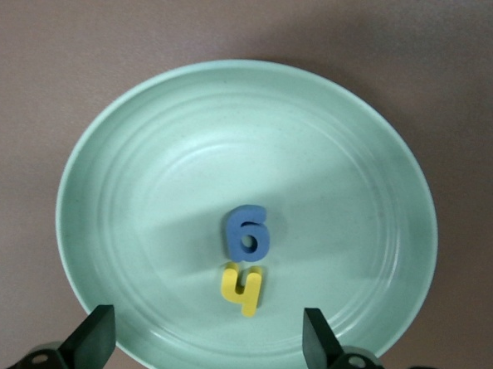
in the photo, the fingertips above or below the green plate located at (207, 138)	below
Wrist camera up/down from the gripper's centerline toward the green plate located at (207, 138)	up
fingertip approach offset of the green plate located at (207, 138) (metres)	0.016
